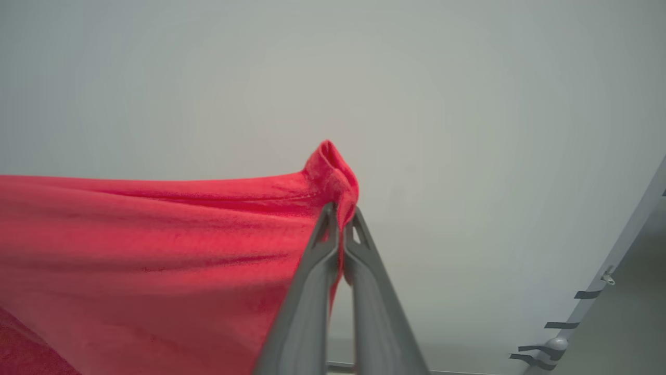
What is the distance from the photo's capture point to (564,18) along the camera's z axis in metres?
0.32

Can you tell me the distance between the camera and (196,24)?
349 mm

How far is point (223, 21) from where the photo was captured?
1.137 feet
